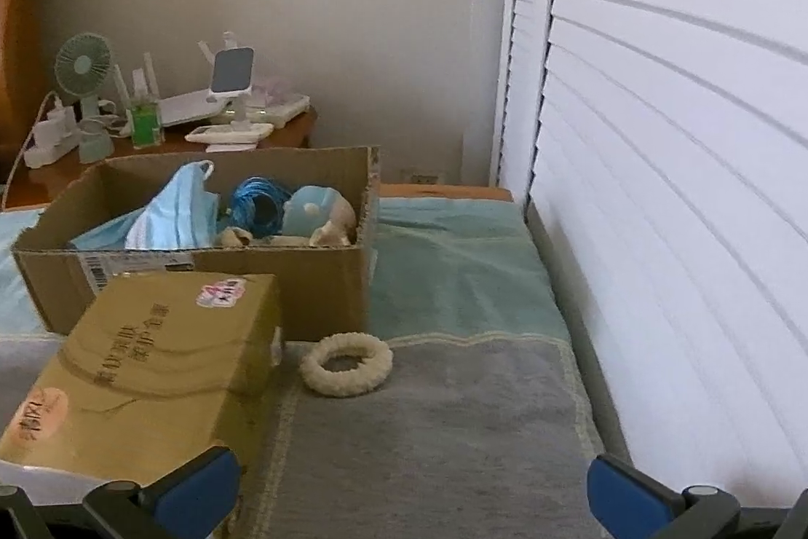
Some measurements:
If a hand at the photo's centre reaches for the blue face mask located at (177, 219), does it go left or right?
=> left
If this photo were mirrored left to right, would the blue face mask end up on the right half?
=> yes
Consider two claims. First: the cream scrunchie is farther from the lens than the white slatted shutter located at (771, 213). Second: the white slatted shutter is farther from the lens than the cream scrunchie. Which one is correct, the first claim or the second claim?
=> the first claim
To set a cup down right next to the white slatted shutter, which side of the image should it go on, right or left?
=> right
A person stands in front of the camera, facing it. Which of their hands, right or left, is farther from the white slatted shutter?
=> right
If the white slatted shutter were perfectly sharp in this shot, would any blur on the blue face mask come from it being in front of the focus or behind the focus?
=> behind the focus
